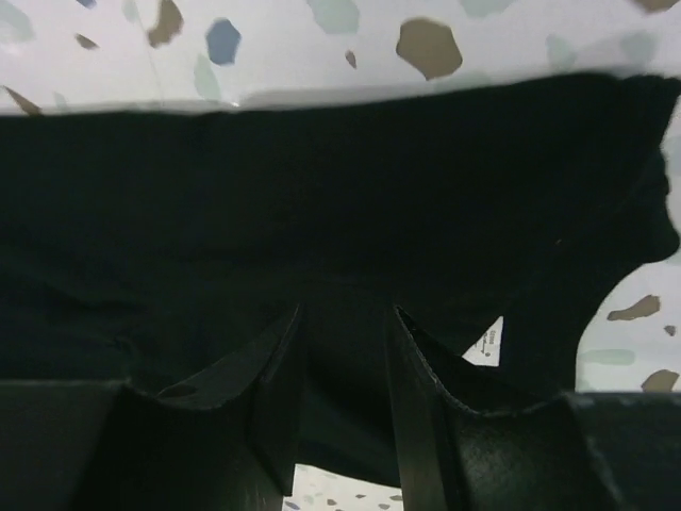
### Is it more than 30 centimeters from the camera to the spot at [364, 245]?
no

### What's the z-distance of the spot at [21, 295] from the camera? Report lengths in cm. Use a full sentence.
The spot at [21, 295] lies at roughly 24.9 centimeters from the camera.

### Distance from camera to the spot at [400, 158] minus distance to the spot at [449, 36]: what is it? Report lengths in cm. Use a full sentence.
The range offset of the spot at [400, 158] beyond the spot at [449, 36] is 2.6 centimeters.

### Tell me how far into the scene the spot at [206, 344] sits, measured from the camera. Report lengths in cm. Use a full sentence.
The camera sees the spot at [206, 344] at a depth of 24.5 centimeters.

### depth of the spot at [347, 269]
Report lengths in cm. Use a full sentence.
Along the camera's viewing axis, the spot at [347, 269] is 18.8 centimeters out.

